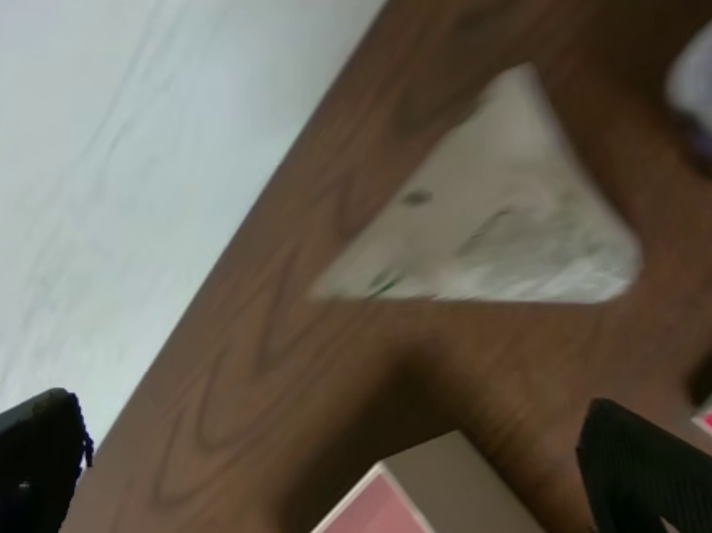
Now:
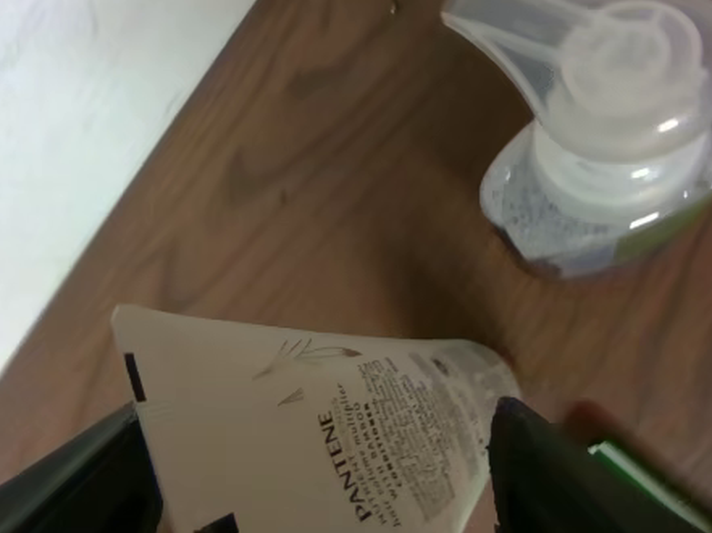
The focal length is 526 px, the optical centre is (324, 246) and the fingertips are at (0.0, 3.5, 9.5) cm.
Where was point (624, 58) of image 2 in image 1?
out of view
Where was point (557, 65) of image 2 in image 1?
out of view
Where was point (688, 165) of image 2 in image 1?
out of view
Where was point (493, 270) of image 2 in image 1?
[668, 179]
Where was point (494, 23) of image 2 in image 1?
out of view
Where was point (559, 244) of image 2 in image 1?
out of view
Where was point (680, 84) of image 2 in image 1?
out of view
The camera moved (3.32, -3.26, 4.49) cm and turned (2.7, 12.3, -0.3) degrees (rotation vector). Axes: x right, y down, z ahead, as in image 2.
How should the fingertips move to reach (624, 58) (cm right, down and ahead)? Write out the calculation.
Match in image 1: out of view, so can't triangulate
Depth ~ 9.8 cm
Right of the camera = (x - centre x) * depth / focal length = (624 - 324) * 9.8 / 526 = 5.6 cm
Down from the camera = (y - centre y) * depth / focal length = (58 - 246) * 9.8 / 526 = -3.5 cm
From the fingertips = (right, down, depth) - fingertips = (5.6, -3.5, 9.8) - (0.0, 3.5, 9.5) = (5.6, -7.0, 0.3) cm
Is that point where the fingertips would close? no
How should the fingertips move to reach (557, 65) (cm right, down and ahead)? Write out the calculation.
Match in image 1: out of view, so can't triangulate
Depth ~ 10.4 cm
Right of the camera = (x - centre x) * depth / focal length = (557 - 324) * 10.4 / 526 = 4.6 cm
Down from the camera = (y - centre y) * depth / focal length = (65 - 246) * 10.4 / 526 = -3.6 cm
From the fingertips = (right, down, depth) - fingertips = (4.6, -3.6, 10.4) - (0.0, 3.5, 9.5) = (4.6, -7.1, 0.9) cm
Is that point where the fingertips would close? no
